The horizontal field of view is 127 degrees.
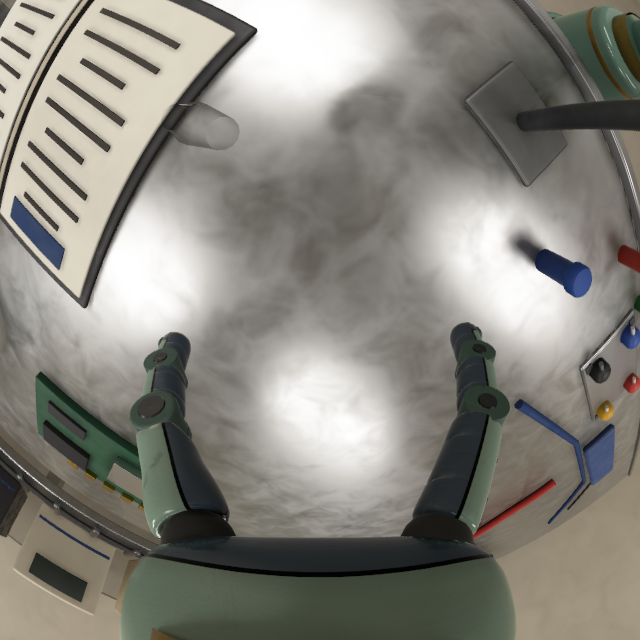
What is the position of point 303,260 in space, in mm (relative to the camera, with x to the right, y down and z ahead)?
(-14, -51, 245)

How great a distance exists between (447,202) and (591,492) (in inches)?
52.91

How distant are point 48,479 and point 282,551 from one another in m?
1.831

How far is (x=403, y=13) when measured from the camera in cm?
13.4

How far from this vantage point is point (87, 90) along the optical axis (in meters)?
0.144

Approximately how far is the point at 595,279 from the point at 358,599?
416 millimetres

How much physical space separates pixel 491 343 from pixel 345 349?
0.168 metres

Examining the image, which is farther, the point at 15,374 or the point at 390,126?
the point at 15,374

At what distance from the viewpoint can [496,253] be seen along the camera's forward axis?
237mm

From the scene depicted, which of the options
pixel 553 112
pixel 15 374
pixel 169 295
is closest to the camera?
pixel 553 112

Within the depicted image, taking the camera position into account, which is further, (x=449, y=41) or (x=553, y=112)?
(x=449, y=41)

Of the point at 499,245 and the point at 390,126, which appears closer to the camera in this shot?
the point at 390,126

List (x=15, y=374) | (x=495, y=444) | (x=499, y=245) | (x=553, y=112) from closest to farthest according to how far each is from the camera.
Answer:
(x=495, y=444) < (x=553, y=112) < (x=499, y=245) < (x=15, y=374)

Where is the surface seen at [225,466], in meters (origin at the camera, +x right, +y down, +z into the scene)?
(-0.150, 0.232, 0.400)

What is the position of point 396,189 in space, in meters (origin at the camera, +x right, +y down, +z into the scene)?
(0.063, -0.107, 0.215)

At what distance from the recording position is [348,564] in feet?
0.079

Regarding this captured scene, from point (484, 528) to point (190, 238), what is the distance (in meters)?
0.937

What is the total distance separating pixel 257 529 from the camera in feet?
1.767

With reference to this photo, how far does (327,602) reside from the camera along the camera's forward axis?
1.9 centimetres

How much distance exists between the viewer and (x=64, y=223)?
0.676 feet

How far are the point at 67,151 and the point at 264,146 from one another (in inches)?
8.09

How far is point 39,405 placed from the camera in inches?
13.61

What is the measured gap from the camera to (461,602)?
0.017 metres
